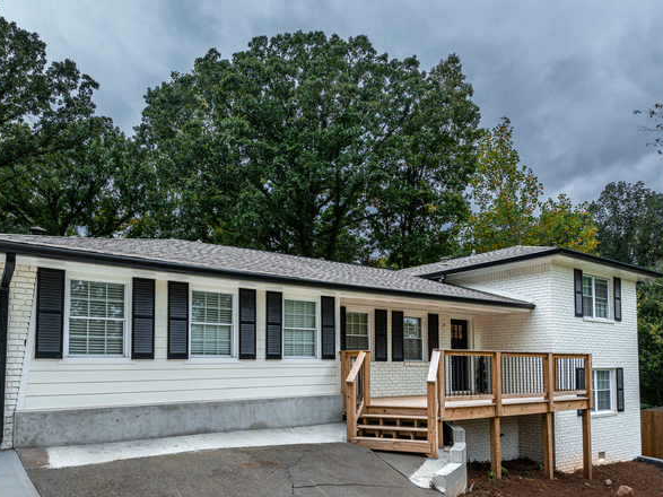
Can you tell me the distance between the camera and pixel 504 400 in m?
9.70

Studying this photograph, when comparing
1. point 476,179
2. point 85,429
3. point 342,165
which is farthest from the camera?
point 476,179

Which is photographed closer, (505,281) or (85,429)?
(85,429)

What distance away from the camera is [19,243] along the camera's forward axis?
626 cm

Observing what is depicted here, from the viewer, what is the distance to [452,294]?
39.6 feet

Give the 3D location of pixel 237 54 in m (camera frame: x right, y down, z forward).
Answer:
(-4.75, -9.81, 25.78)

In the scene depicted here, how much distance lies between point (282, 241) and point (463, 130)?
1229cm

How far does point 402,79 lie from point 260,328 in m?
19.6

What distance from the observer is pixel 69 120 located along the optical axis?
834 inches

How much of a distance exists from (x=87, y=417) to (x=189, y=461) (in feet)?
5.65

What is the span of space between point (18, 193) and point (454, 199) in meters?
20.6

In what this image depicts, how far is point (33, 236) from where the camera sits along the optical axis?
8.56m

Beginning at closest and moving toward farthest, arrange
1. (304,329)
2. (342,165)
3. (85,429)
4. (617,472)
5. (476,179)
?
1. (85,429)
2. (304,329)
3. (617,472)
4. (342,165)
5. (476,179)

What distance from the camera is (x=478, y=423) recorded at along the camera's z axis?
12.2 m

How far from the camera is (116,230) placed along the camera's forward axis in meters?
25.6

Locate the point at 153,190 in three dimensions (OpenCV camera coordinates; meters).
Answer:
(-8.21, -2.68, 23.35)

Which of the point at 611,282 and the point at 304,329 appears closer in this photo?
the point at 304,329

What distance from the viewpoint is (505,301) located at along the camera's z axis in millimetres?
12535

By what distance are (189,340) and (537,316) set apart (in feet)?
29.0

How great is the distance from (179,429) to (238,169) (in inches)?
619

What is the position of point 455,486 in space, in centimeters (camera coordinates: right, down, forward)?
(173, 331, 716)

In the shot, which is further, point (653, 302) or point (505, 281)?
point (653, 302)

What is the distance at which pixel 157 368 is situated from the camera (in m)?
7.92
